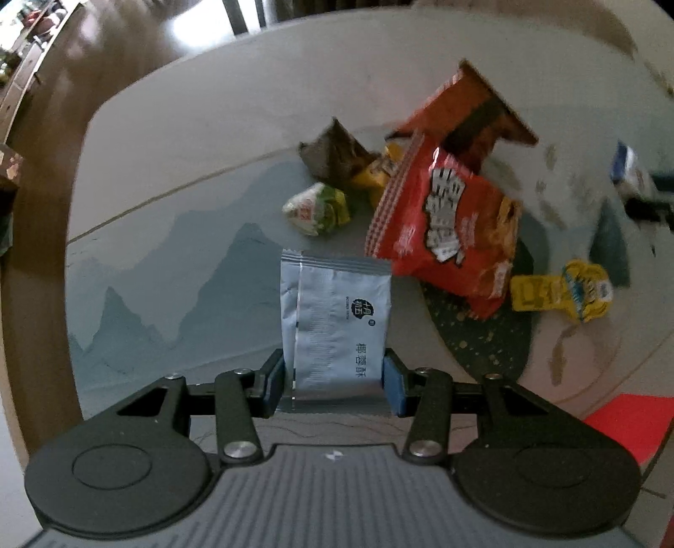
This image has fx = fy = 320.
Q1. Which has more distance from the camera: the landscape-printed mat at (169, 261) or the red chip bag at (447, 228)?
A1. the landscape-printed mat

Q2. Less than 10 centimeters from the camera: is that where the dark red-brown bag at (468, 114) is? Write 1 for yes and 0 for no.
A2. 0

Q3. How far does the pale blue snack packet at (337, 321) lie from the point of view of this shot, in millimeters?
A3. 143 millimeters

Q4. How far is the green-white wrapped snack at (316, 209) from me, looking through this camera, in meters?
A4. 0.212 meters

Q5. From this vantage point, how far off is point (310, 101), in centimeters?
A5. 23.6 centimeters

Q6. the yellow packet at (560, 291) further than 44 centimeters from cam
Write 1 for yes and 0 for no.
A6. 0

